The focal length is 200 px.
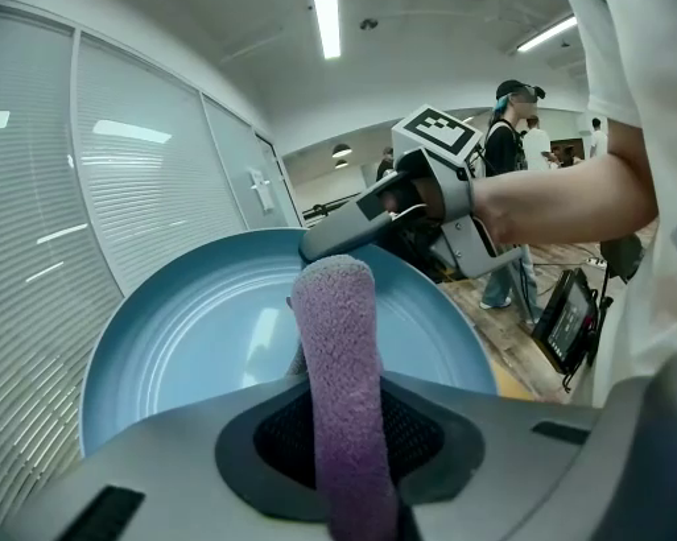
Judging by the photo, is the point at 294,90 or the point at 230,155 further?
the point at 294,90

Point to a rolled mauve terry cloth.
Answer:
[345, 388]

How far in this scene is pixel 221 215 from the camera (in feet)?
3.988

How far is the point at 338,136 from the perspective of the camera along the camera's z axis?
121.98 inches

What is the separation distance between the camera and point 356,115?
2889mm

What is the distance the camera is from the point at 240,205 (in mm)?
1506

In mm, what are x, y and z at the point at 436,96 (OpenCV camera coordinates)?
(1722, -3107, 2668)

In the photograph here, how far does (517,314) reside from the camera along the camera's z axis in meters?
1.266

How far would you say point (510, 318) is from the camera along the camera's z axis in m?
1.268

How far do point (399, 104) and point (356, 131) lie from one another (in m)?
0.882

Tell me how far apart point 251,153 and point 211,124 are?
73.2cm

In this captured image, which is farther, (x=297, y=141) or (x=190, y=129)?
(x=297, y=141)

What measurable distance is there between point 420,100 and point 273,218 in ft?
10.712

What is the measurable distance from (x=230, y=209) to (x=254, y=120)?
6.028 ft

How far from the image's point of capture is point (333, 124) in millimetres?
2956

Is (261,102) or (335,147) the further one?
(335,147)

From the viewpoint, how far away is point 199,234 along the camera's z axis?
0.978 meters

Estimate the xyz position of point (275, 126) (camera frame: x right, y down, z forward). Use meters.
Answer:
(-1.102, -2.507, 2.942)
